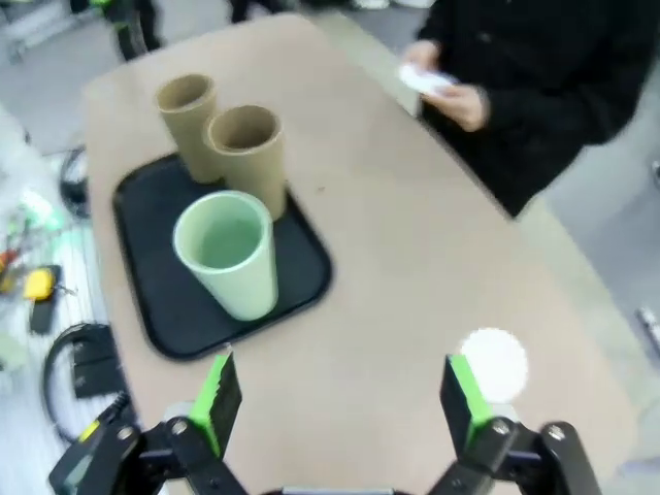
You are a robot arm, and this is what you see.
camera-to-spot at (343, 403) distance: 413 millimetres
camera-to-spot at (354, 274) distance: 492 millimetres
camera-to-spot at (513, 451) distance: 85 millimetres
